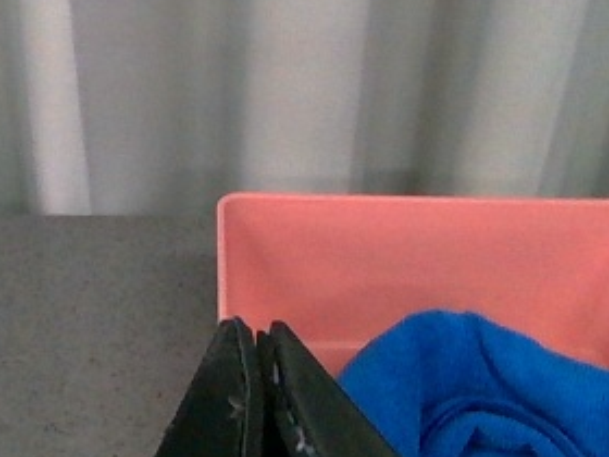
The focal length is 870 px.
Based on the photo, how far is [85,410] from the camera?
512 mm

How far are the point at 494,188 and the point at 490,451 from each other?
11.99 inches

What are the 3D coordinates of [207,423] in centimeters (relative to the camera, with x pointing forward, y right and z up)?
(8.0, -0.9, -1.8)

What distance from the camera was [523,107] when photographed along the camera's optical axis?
0.664 meters

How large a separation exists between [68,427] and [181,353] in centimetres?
9.1

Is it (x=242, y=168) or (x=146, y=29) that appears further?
(x=242, y=168)

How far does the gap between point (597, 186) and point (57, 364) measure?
19.49 inches

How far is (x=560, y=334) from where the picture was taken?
0.588 metres

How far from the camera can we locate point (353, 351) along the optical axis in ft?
1.889

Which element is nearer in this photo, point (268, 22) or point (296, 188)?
point (268, 22)

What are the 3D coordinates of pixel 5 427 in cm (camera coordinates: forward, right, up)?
(49.4, -17.3, -11.7)

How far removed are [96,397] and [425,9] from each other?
373 millimetres

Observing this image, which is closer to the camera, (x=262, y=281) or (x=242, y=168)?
(x=262, y=281)

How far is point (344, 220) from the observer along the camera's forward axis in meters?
0.530

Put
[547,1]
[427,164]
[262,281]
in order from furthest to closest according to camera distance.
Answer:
[427,164] → [547,1] → [262,281]

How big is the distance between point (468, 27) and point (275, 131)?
0.163 m

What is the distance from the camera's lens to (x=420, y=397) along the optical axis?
1.521 ft

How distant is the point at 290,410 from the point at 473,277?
0.488m

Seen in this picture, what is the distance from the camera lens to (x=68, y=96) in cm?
61.1

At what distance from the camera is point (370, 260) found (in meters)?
0.547

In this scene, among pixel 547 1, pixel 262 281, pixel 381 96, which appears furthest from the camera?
pixel 381 96

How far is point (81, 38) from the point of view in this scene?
582mm

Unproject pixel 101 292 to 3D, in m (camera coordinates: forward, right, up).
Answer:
(0.604, -0.143, -0.046)
